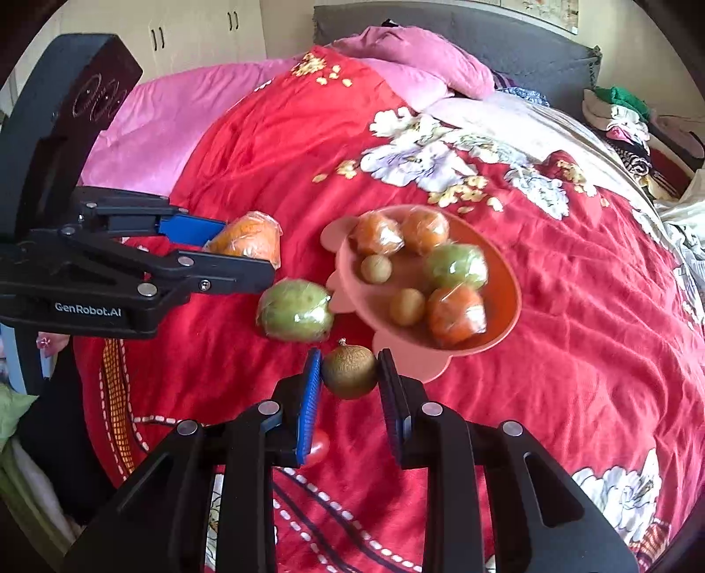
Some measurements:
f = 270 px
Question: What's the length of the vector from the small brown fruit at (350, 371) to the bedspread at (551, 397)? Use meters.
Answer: 0.138 m

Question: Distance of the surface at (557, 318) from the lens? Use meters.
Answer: 0.167 m

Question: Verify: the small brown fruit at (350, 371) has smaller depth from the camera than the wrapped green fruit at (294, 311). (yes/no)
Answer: yes

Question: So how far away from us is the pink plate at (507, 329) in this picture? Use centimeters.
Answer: 15.6 cm

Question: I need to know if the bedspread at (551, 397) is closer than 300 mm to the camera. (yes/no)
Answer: yes

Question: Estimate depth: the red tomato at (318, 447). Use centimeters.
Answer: 12.9 cm

